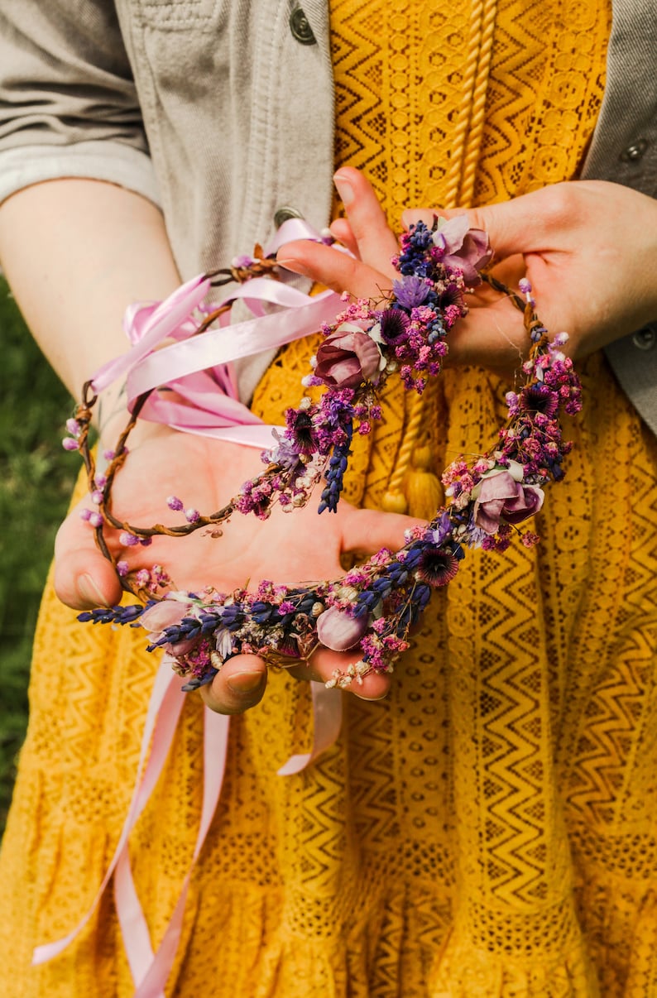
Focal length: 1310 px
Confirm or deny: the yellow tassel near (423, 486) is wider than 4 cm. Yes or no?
No.
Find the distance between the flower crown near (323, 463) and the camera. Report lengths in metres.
The depth is 0.574 m.
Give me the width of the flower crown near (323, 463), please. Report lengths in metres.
Probably around 0.162 m.
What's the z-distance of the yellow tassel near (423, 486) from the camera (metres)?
0.678 m from the camera.
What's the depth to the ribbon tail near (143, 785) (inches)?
Maybe 28.6 in.
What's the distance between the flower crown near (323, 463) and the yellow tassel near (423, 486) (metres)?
Somewhere around 0.116 m.
